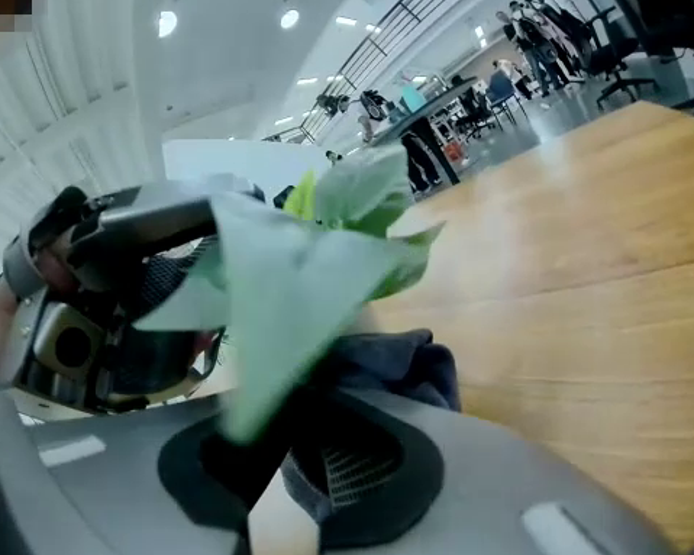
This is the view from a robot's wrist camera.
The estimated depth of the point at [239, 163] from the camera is 3.52 m.
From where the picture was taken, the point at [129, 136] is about 1.36 m away.
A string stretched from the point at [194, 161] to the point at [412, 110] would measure 3.71 m.
